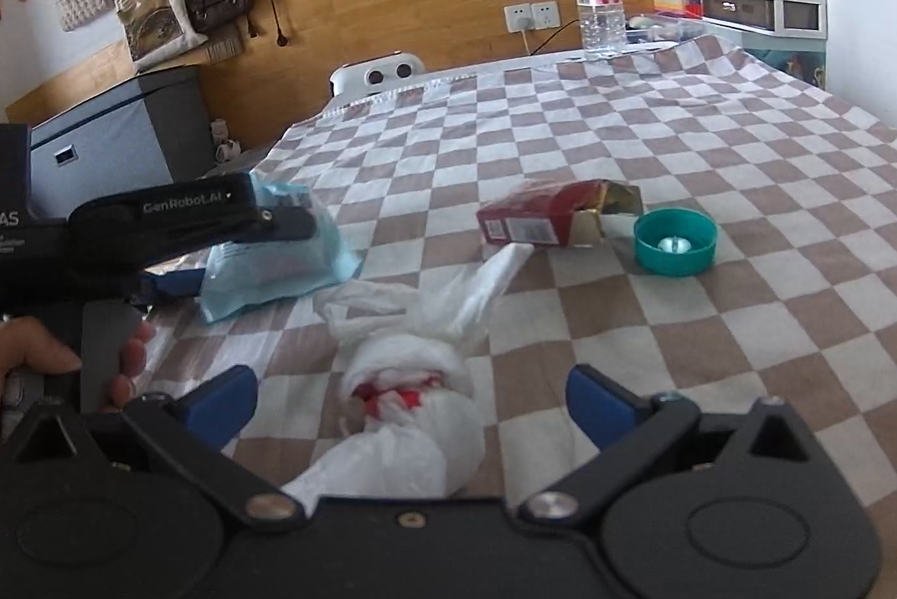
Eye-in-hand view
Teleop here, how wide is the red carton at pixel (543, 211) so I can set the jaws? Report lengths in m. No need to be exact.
0.04 m or so.

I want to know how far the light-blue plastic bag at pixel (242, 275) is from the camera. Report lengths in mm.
294 mm from the camera.

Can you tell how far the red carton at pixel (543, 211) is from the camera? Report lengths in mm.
Looks like 257 mm.

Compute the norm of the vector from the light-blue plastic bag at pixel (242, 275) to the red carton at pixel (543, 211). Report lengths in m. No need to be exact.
~0.19 m

